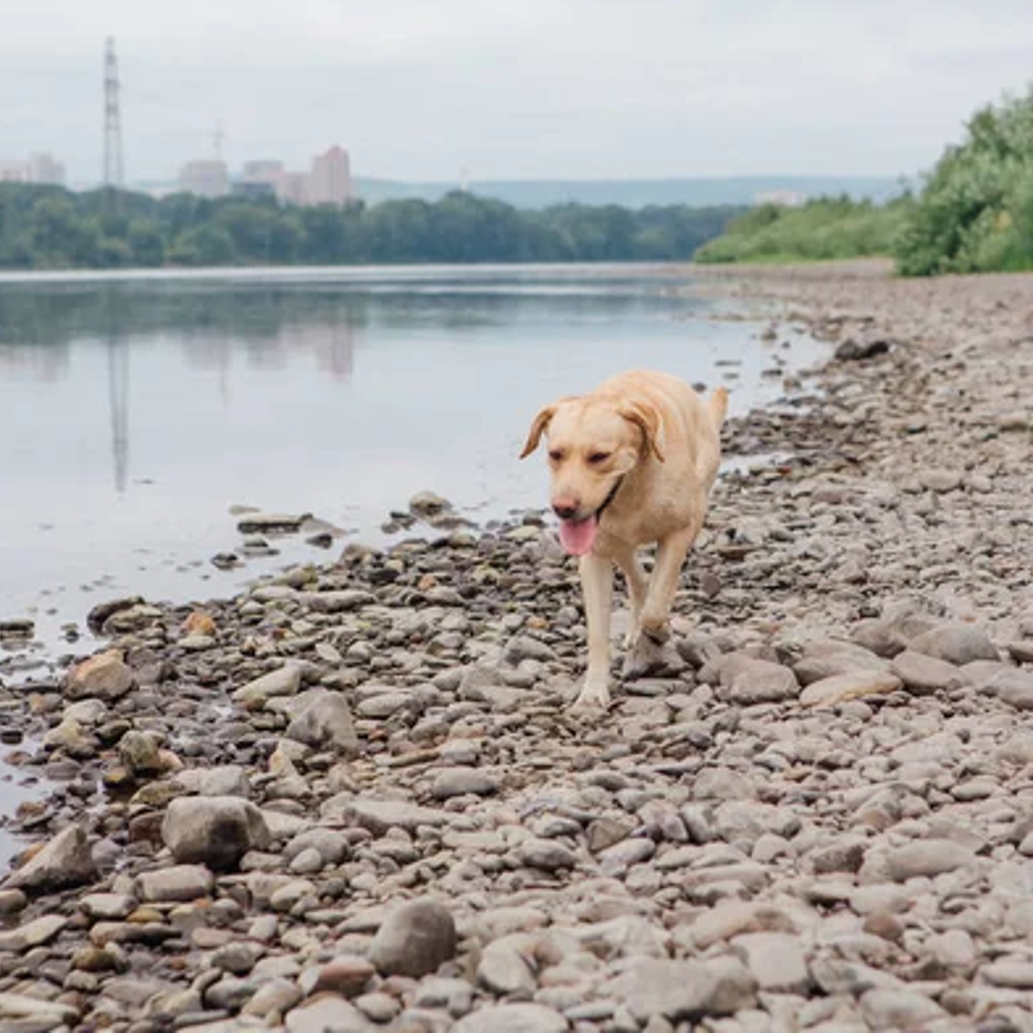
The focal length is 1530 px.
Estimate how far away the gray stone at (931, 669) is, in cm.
584.8
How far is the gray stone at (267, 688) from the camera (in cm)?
674.2
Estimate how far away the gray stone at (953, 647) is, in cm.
614.5
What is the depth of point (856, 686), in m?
5.812
